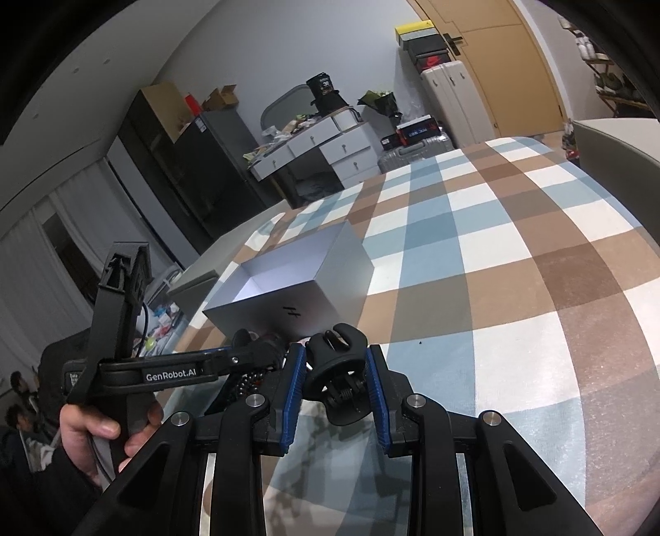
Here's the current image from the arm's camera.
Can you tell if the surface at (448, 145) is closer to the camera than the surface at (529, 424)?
no
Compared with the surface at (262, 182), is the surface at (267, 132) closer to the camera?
yes
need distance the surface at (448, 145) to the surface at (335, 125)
approximately 751 millimetres
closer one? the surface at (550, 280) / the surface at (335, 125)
the surface at (550, 280)
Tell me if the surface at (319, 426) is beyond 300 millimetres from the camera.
no
